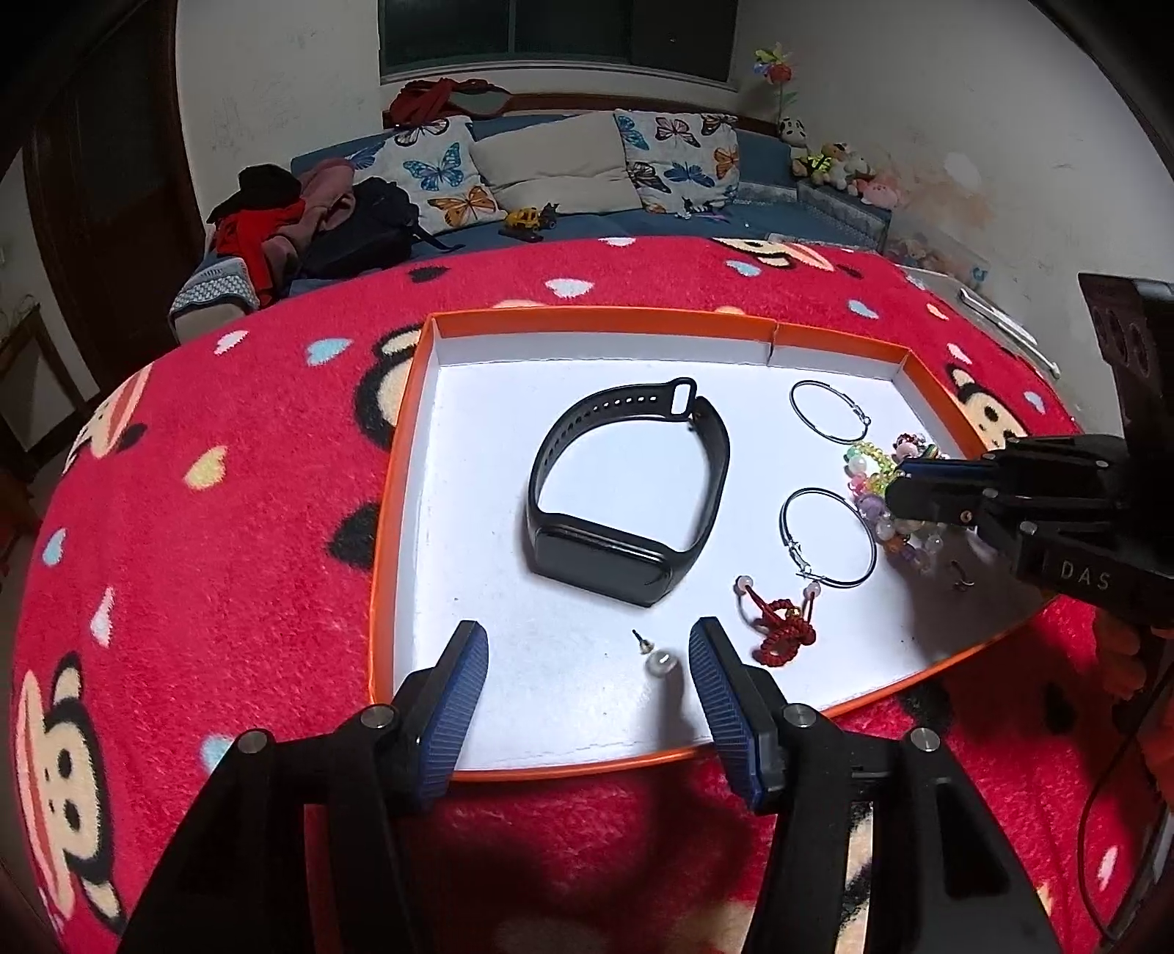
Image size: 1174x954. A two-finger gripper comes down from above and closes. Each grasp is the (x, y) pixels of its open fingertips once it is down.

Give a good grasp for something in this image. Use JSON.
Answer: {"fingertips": [[578, 729], [589, 815]]}

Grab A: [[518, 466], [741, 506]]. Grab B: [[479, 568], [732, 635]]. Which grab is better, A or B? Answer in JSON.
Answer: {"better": "A", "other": "slips"}

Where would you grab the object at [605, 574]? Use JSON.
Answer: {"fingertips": [[525, 444], [743, 509]]}

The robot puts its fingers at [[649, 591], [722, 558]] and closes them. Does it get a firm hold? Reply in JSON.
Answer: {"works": false, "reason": "misses"}

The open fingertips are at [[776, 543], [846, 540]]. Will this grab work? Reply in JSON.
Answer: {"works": false, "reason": "misses"}

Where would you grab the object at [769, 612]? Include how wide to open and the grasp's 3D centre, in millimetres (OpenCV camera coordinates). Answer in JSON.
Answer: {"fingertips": [[721, 625], [817, 605]], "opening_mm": 41, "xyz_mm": [64, 37, 146]}

